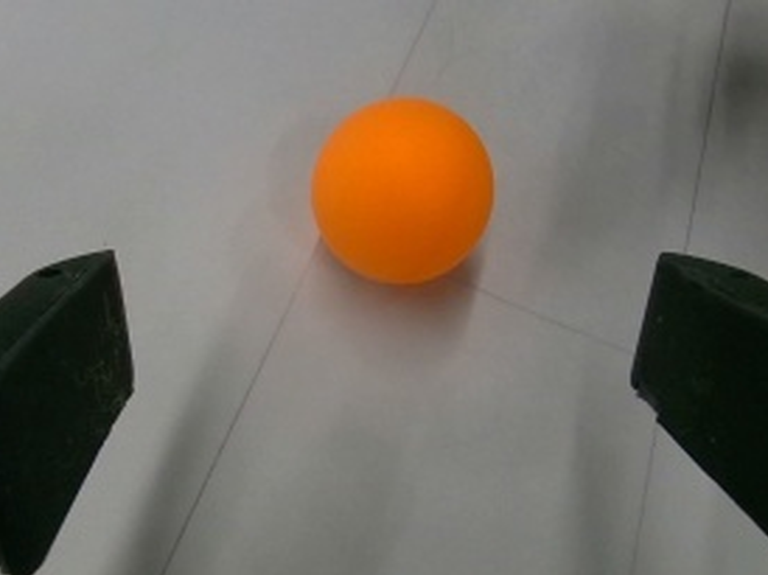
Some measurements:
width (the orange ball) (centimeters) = 3.8
